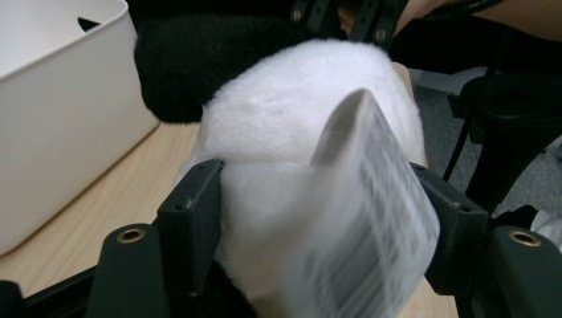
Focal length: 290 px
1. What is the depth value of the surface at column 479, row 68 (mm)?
1296 mm.
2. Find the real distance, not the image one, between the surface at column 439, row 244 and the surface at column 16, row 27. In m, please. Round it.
0.51 m.
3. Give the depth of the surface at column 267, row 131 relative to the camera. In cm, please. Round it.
9 cm.
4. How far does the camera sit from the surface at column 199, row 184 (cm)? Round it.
8 cm.
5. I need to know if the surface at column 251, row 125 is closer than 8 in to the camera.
Yep.
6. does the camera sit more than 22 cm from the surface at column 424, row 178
Nope.
